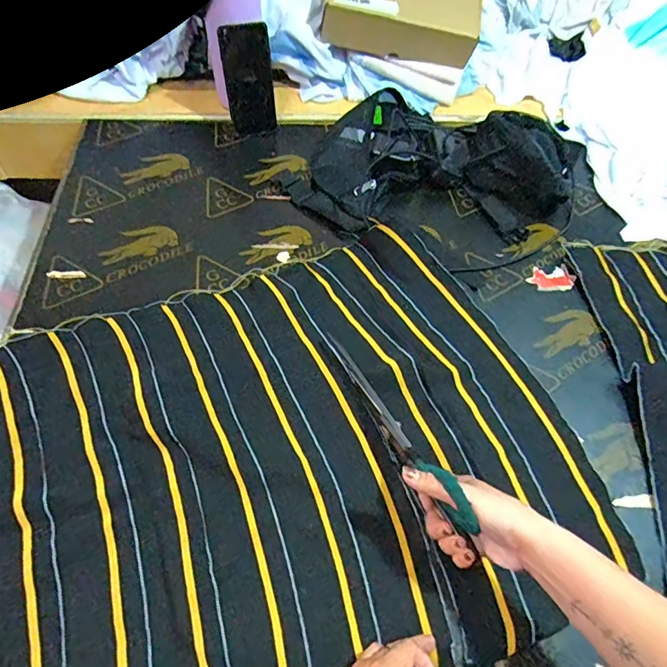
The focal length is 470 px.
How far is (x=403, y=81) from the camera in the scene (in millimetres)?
869

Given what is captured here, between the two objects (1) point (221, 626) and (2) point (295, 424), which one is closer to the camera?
(1) point (221, 626)

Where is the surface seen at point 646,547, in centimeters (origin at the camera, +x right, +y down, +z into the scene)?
(32.7, 22.3, 49.1)

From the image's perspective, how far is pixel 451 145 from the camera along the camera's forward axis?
785 millimetres

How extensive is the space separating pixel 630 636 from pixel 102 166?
885 millimetres

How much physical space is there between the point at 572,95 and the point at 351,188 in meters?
0.519

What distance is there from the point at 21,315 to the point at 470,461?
59.2cm

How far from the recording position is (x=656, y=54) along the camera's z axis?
32.71 inches

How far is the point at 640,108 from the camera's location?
806 mm

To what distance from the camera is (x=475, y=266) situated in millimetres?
696

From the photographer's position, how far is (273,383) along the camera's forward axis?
571 millimetres

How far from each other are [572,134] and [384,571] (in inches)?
32.78

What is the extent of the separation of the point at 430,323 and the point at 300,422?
223mm

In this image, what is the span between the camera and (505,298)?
669 mm

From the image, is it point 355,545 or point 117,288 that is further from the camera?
point 117,288

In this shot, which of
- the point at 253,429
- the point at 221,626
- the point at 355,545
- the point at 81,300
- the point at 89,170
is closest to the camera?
the point at 221,626

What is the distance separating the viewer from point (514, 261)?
704mm

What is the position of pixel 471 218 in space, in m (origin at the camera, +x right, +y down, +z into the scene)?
(0.222, -0.184, 0.752)

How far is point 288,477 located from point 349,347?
17.9cm

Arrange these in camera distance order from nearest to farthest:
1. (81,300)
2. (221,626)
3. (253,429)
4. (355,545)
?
1. (221,626)
2. (355,545)
3. (253,429)
4. (81,300)

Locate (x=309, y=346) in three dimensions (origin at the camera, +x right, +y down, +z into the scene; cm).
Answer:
(-3.1, 1.7, 60.1)

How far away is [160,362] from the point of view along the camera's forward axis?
573 mm

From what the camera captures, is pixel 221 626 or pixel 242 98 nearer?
pixel 221 626
